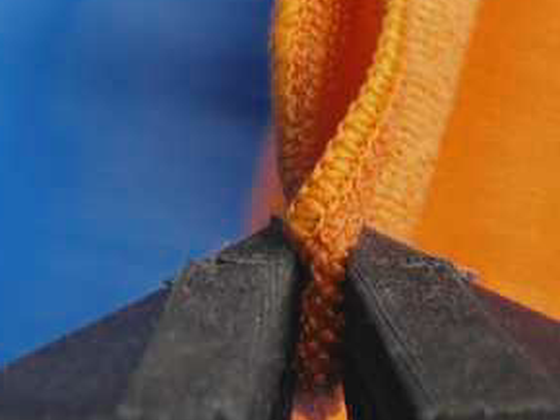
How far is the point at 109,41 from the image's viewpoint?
0.278 m

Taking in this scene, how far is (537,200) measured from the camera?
0.782 ft

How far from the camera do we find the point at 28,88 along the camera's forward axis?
275 millimetres

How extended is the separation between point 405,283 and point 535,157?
12.8 centimetres

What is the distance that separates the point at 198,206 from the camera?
10.24 inches

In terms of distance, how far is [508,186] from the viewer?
240 mm

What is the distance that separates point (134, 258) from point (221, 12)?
0.062 meters

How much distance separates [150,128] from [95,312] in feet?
0.142

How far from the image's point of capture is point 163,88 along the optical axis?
27.3cm

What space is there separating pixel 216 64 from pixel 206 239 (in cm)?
4.2

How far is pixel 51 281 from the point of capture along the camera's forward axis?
25.6 centimetres

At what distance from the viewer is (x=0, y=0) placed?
0.286 m

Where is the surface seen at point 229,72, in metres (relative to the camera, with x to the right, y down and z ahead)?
(-0.011, -0.030, 0.273)

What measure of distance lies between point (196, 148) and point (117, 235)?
26mm

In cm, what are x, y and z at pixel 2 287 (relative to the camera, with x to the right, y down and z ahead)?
(-5.8, 1.6, 25.6)

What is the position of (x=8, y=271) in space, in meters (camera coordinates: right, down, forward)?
(-0.057, 0.013, 0.257)

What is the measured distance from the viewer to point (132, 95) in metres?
0.272

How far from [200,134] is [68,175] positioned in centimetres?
3.0
